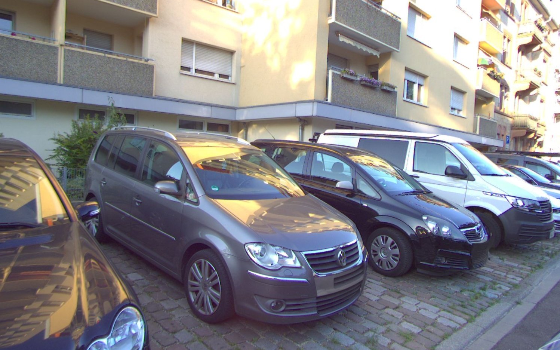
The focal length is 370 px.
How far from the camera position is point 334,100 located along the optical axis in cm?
1252

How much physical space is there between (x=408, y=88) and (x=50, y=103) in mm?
14456

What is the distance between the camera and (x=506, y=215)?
6.42 meters

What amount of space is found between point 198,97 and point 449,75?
44.3 feet

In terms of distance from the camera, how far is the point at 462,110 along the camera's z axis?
877 inches

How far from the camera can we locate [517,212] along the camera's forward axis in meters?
6.29

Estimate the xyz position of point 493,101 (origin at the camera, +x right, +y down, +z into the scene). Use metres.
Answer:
(13.91, -4.66, 25.29)

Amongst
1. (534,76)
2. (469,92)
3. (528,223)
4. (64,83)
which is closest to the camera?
(528,223)

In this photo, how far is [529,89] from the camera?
100 ft

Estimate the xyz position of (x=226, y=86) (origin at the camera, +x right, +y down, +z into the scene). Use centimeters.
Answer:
(-214, -339, 1456)

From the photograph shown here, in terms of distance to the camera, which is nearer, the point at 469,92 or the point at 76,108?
the point at 76,108

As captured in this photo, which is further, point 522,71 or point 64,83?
point 522,71

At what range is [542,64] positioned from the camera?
104 ft

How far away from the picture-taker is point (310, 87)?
12.4 metres

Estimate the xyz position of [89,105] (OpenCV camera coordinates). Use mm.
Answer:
(-6066, -2127, 11318)

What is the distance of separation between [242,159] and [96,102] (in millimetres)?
8372

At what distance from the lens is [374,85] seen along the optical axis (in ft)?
46.5

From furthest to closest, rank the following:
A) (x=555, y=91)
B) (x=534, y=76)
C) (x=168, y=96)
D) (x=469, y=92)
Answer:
(x=555, y=91) > (x=534, y=76) > (x=469, y=92) > (x=168, y=96)

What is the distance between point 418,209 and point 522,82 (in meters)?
29.8

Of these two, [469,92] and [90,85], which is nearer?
[90,85]

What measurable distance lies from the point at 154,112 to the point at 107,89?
2.06 meters

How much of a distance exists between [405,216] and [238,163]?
2.31 meters

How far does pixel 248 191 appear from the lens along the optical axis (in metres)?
3.80
